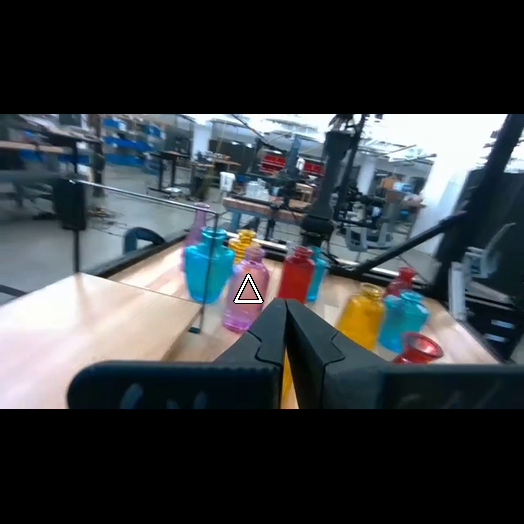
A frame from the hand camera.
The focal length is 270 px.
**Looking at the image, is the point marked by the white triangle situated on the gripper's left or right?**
left

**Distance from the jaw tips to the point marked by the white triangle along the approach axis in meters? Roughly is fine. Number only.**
0.26

